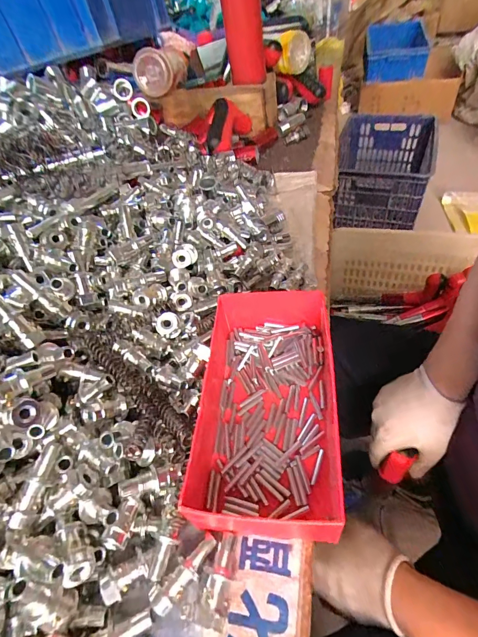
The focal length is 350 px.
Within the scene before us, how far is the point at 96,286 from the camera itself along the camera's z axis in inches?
13.47

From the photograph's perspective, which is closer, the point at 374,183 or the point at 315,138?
the point at 315,138

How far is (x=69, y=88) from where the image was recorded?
576mm

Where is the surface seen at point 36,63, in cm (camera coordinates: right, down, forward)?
(-38.3, -48.3, 65.7)

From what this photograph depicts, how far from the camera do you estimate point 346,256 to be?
990 mm

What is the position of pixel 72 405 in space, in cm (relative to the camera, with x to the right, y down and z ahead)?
(-13.9, 7.3, 29.0)

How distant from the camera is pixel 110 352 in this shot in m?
0.323

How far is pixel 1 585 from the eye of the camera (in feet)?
0.707

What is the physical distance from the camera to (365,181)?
1232 millimetres

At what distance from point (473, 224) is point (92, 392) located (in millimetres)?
1584

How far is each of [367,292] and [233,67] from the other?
0.691 m

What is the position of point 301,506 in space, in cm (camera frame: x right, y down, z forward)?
(4.6, 13.7, 25.2)

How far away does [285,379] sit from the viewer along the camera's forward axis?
324mm

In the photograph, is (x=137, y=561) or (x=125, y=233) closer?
(x=137, y=561)

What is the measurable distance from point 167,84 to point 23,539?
0.687 metres

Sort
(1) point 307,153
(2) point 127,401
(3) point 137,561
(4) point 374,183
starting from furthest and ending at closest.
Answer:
1. (4) point 374,183
2. (1) point 307,153
3. (2) point 127,401
4. (3) point 137,561

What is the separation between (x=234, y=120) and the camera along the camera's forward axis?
620 mm

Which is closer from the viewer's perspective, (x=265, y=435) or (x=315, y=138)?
(x=265, y=435)

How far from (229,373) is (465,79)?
229.6cm

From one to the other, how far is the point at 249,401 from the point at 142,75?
588mm

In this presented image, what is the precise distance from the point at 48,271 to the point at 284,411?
249mm

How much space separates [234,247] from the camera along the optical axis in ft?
1.356

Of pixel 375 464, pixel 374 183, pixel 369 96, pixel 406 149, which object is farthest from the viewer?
pixel 369 96
